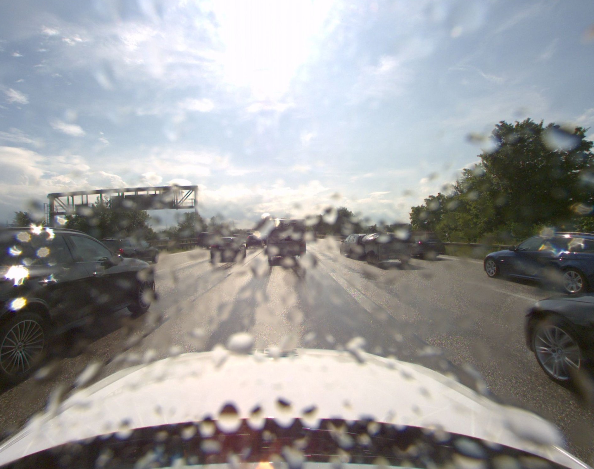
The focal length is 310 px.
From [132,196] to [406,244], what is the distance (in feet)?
124

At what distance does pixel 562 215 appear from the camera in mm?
19853

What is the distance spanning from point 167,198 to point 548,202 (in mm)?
37925

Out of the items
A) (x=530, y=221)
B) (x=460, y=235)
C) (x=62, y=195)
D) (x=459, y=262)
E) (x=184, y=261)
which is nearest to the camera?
(x=459, y=262)

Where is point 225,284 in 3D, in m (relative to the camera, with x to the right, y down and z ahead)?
(-2.19, 1.50, 9.07)

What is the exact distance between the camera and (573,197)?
63.5 feet

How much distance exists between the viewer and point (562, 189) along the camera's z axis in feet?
62.1

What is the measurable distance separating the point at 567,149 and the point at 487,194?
5396 millimetres

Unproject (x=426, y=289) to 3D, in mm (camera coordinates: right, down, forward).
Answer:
(3323, 1412, 8410)

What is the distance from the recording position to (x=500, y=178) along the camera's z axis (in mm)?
22315

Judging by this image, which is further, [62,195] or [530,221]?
[62,195]

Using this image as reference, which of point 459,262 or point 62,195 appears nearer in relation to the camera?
point 459,262

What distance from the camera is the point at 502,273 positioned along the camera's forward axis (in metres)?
9.98

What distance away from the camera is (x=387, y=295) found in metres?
7.53

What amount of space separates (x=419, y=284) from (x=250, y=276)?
213 inches

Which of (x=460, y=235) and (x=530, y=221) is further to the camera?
(x=460, y=235)

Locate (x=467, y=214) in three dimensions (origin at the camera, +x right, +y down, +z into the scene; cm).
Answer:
(1336, -157, 2598)

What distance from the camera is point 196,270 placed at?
1279 centimetres

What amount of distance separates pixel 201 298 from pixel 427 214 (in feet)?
126

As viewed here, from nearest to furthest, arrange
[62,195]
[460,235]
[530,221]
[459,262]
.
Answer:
[459,262], [530,221], [460,235], [62,195]

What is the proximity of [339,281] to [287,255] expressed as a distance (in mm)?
7631

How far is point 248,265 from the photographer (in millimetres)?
14921

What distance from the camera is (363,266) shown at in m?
13.9
